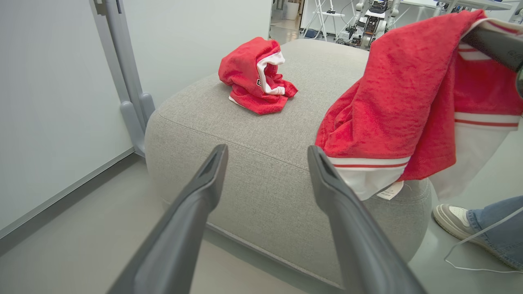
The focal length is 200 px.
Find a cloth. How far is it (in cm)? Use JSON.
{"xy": [262, 92], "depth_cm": 35.8}
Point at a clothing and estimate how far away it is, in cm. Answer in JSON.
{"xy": [480, 219], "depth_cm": 54.1}
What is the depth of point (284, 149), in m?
0.327
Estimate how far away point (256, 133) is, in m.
0.347
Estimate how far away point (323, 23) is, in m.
2.782
